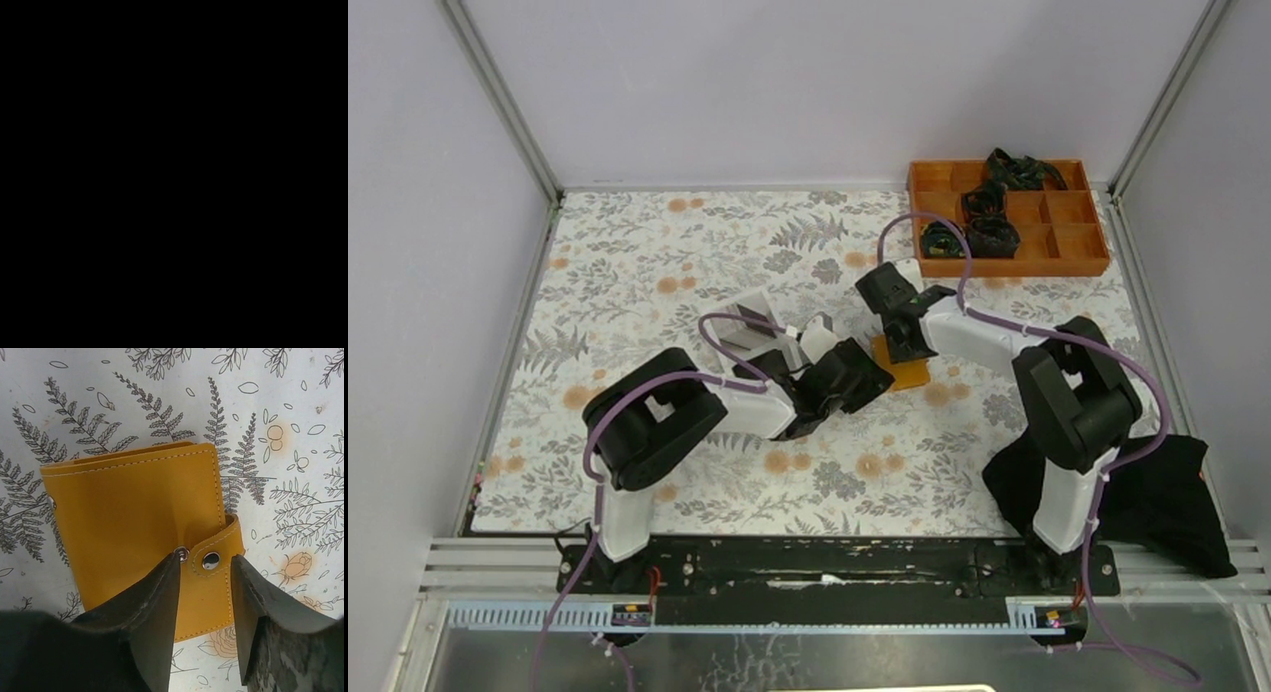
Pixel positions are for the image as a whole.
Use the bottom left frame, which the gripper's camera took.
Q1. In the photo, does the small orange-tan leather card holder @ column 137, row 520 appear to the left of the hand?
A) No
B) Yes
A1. B

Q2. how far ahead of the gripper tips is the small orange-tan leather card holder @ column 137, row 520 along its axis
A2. 0.4 inches

